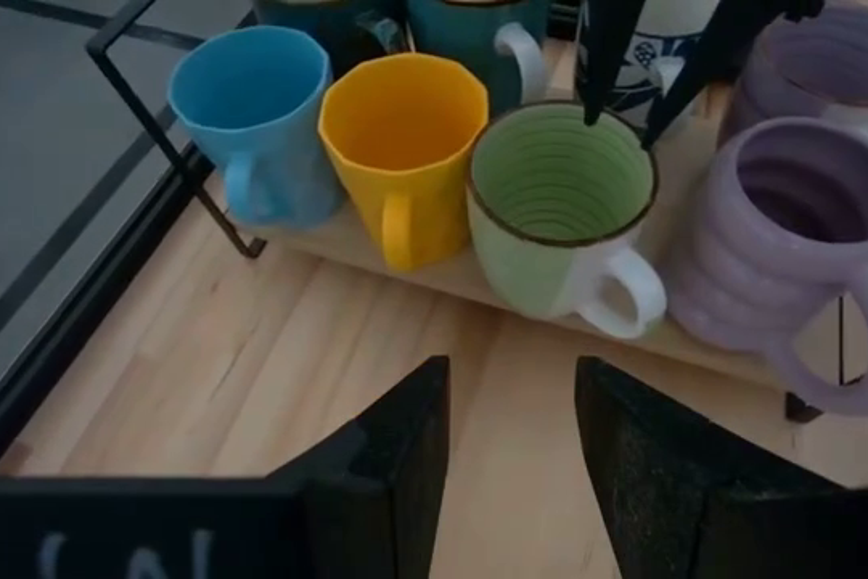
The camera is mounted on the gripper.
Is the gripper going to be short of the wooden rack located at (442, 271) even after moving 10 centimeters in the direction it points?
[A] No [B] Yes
[B]
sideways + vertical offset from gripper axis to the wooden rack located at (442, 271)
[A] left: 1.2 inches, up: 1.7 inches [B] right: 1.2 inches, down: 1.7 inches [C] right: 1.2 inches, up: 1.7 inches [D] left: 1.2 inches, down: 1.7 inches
[D]
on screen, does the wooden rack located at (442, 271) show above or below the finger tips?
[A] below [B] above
[B]
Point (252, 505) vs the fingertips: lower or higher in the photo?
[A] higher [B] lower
[B]
